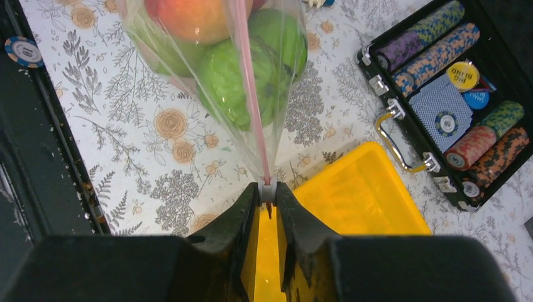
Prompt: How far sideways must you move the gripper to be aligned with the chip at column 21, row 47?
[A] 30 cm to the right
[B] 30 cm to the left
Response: [B]

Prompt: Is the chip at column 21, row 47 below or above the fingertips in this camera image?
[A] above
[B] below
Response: [A]

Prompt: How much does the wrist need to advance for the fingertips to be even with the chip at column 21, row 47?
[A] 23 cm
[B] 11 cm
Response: [A]

